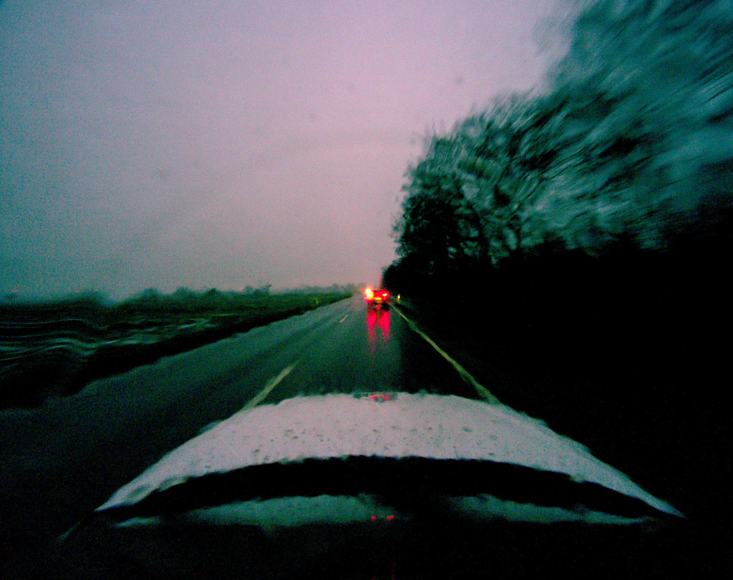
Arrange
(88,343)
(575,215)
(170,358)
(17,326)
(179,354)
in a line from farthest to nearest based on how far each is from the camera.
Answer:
(17,326) → (88,343) → (575,215) → (179,354) → (170,358)

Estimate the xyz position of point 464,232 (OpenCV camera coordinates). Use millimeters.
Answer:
(6545, -3855, 19370)

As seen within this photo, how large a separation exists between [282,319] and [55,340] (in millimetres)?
15357

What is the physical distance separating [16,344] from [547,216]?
3103 centimetres

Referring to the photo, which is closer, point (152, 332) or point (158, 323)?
point (152, 332)

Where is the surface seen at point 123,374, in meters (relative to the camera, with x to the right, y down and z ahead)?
(-5.13, 1.76, 5.68)

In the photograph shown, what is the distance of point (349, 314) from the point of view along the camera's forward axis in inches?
665

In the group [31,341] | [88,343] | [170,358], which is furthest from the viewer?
[31,341]

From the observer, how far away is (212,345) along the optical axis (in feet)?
28.4

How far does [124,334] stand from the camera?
19.9m

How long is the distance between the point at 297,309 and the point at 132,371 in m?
18.7

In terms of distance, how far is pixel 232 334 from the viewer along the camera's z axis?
11850mm

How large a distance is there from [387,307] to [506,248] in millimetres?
9538

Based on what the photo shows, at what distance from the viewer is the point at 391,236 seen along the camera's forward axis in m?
23.4

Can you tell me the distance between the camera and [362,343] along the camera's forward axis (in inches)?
301

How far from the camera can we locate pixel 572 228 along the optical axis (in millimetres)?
12504

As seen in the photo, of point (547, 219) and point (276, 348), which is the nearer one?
point (276, 348)

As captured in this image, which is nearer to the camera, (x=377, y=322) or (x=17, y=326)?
(x=377, y=322)

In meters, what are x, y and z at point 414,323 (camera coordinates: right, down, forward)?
(1.85, 1.52, 11.93)

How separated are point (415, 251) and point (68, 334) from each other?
102ft

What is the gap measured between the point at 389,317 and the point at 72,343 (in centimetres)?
2032

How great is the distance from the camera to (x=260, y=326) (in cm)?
1405

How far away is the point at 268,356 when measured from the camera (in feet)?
21.4
